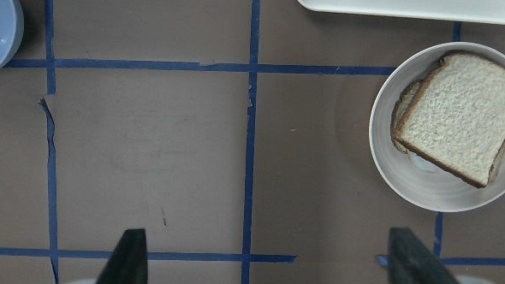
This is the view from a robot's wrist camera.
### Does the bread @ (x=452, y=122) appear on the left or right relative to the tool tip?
right

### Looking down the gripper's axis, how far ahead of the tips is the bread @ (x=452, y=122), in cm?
around 28.7 cm

